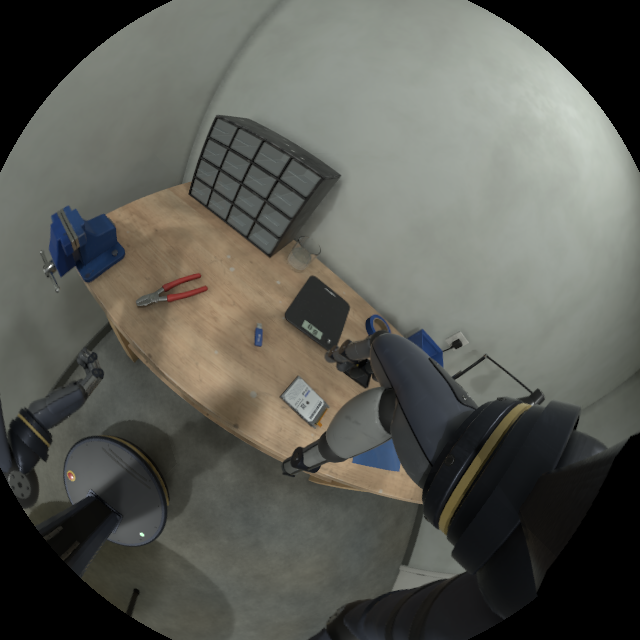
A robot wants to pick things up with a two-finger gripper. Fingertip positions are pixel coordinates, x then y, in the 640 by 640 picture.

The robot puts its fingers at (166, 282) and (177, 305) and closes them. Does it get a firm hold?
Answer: Yes

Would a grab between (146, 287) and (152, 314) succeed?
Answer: No

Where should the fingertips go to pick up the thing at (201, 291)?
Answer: [[171, 277], [184, 306]]

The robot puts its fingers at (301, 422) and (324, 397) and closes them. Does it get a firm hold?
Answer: Yes

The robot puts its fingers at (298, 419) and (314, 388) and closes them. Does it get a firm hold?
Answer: Yes

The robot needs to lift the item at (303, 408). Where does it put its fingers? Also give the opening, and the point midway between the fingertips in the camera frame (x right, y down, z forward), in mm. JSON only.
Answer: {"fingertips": [[296, 418], [317, 390]], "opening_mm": 90, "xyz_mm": [-28, 191, 456]}

